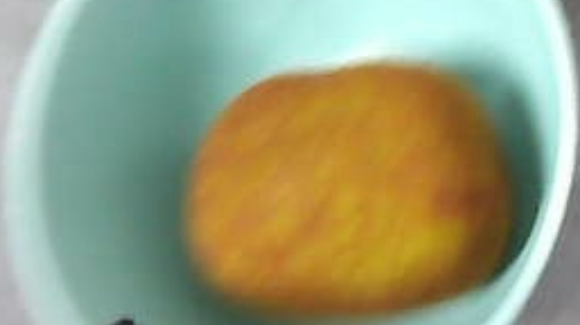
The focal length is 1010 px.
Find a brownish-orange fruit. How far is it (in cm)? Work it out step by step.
Location: (348, 190)
Edge pixels: (184, 213), (506, 170)
Size in pixels = sqrt((506 - 184)^2 + (213 - 170)^2) = 325 px
True size: about 7.1 cm
Depth = focal length * true size / size in pixels = 1010 * 7.1 / 325 = 22.1 cm
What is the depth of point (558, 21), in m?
0.192
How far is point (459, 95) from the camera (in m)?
0.219
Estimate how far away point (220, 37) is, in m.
0.249
